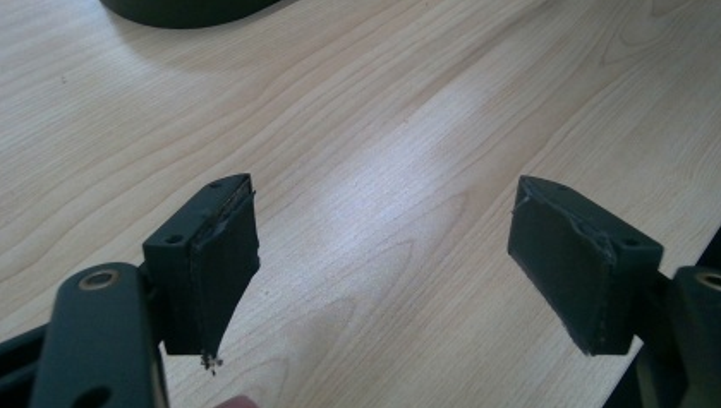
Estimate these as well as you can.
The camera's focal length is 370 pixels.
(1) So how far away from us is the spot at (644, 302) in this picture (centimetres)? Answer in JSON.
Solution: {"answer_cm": 7.4}
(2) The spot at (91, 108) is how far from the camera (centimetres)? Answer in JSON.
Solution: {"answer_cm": 20.8}
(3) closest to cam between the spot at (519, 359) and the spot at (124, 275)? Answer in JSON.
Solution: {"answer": "spot at (124, 275)"}
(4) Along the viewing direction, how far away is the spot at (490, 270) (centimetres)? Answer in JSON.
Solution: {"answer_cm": 17.3}
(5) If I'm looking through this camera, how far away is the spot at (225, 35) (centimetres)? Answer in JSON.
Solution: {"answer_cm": 23.9}
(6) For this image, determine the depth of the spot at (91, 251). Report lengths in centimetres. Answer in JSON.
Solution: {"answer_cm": 17.1}
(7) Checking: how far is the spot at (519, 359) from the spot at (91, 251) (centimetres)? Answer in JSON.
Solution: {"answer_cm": 19.6}
